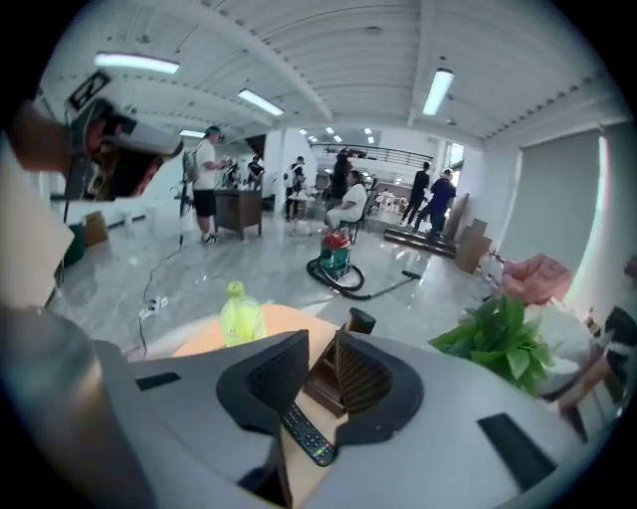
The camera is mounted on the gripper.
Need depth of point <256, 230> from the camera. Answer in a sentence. Along the camera's viewing axis, point <256, 230> is 2.73 m out.
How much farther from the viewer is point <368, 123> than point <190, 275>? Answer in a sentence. Depth-wise, point <368, 123> exceeds point <190, 275> by 1.51 m.
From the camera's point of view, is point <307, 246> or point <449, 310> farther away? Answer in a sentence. Of the two, point <449, 310> and point <307, 246>, the farther is point <307, 246>.
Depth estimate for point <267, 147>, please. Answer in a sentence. Point <267, 147> sits 4.18 m from the camera.
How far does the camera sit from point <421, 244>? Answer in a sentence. The camera sees point <421, 244> at a depth of 2.85 m.
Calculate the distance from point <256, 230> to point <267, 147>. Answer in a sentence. From point <256, 230> to point <267, 147> it is 3.46 m.
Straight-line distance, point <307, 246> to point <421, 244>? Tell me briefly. Straight-line distance, point <307, 246> to point <421, 244>: 2.43 m.
